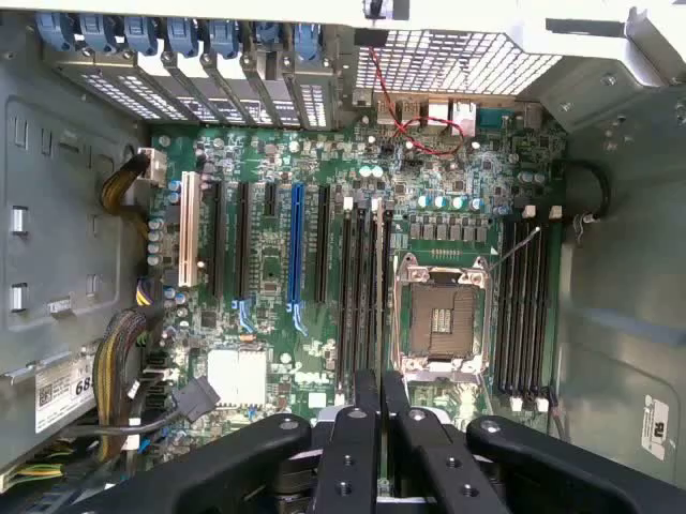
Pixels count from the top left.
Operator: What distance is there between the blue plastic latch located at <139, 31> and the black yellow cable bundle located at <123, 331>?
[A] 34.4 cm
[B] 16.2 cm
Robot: B
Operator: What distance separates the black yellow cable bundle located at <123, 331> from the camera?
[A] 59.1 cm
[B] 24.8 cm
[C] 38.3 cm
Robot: B
